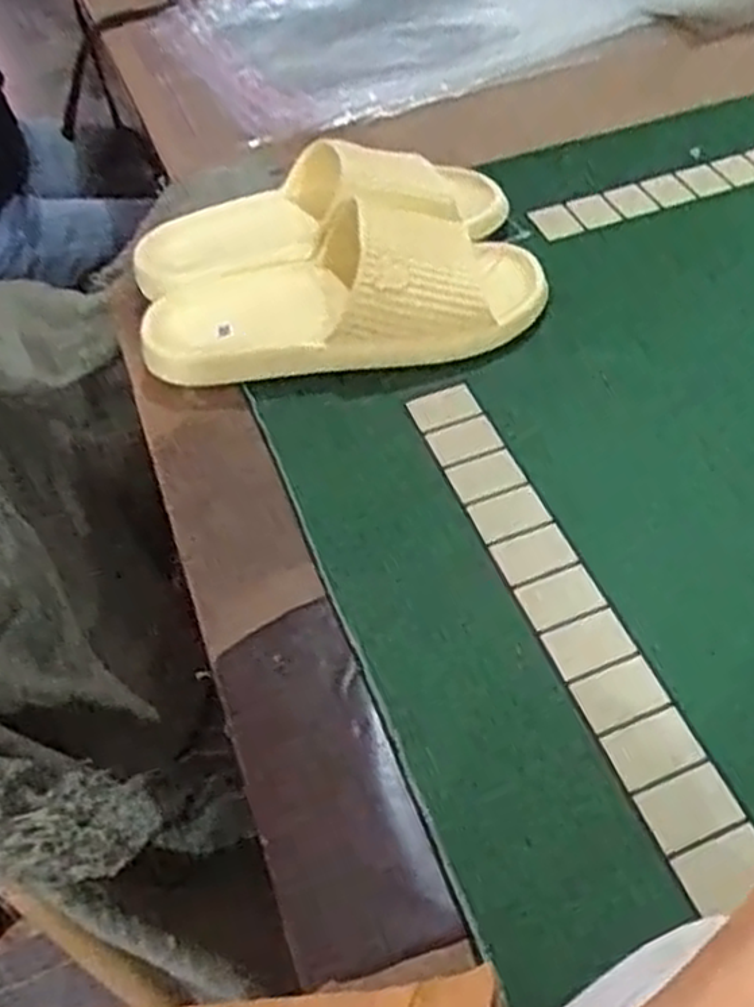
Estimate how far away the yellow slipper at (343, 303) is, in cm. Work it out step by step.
Opposite edges: (140, 326), (549, 285)
True size parallel to the image plane ≈ 25.5 cm
Size in pixels = √((549 − 140)² + (326 − 285)²) = 411 px
Focal length ≈ 1020 px
Depth = focal length × true size ÷ size in pixels = 1020 × 25.5 ÷ 411 = 63.3 cm
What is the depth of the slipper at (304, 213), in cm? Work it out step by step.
Opposite edges: (134, 253), (499, 186)
True size parallel to the image plane ≈ 24.7 cm
Size in pixels = √((499 − 134)² + (253 − 186)²) = 371 px
Depth = focal length × true size ÷ size in pixels = 1020 × 24.7 ÷ 371 = 67.9 cm
